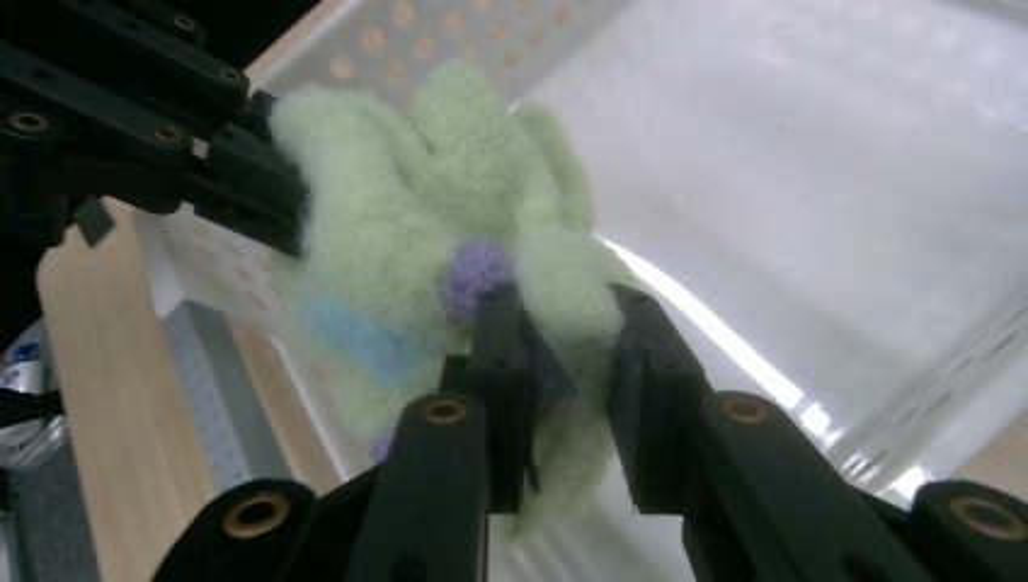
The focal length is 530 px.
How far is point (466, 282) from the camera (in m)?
0.098
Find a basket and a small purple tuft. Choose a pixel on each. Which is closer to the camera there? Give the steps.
Basket: pixel (794, 127), depth ≈ 19.9 cm
Small purple tuft: pixel (481, 272), depth ≈ 9.8 cm
Depths: 9.8 < 19.9
Closer to the camera: small purple tuft
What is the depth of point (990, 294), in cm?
15.4
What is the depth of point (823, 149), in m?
0.191
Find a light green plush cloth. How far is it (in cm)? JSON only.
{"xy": [440, 178], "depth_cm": 10.8}
